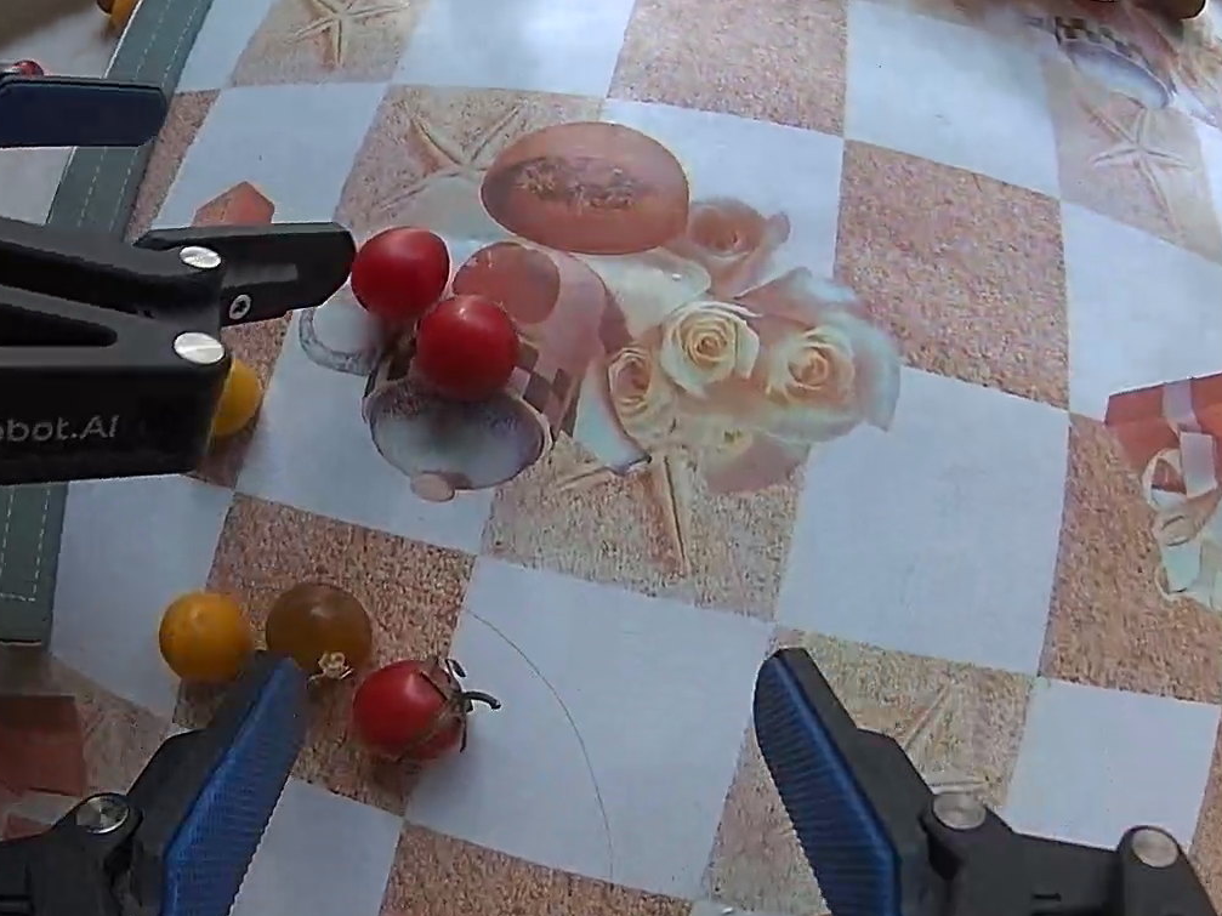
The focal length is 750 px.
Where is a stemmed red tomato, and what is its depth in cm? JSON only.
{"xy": [410, 710], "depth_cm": 13.9}
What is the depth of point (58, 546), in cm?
18.4
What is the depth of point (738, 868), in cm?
13.8
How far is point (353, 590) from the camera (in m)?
0.17
